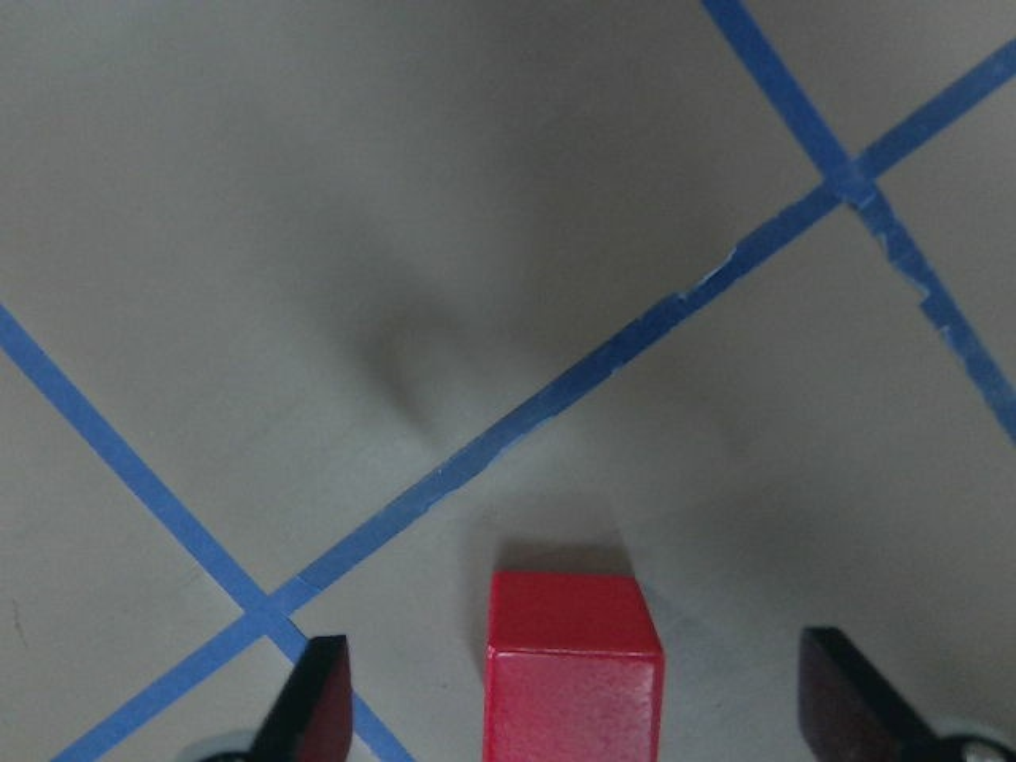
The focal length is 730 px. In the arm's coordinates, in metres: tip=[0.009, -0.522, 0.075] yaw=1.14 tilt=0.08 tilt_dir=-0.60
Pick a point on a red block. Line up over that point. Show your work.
Red block: at (572, 658)
Going straight down, the gripper lands at: (553, 515)
Gap right in the picture ≈ 0.003 m
Gap up in the picture ≈ -0.021 m
Picture right, in the arm's axes = (cos(yaw), sin(yaw)) = (cos(1.14), sin(1.14)) = (0.418, 0.909)
Picture up, in the arm's axes = (-sin(yaw), cos(yaw)) = (-0.909, 0.418)
Move = gap right × picture right + gap up × picture up = 0.003 × (0.418, 0.909) + (-0.021) × (-0.909, 0.418) = (0.020, -0.006) m
New position = tip + move = (0.009, -0.522) + (0.020, -0.006) = (0.029, -0.528) m
Distance to move = √(0.020² + (-0.006)²) = 0.021 m
Lined up already (within 0.02 m)? 0.021 ≥ 0.02, so no
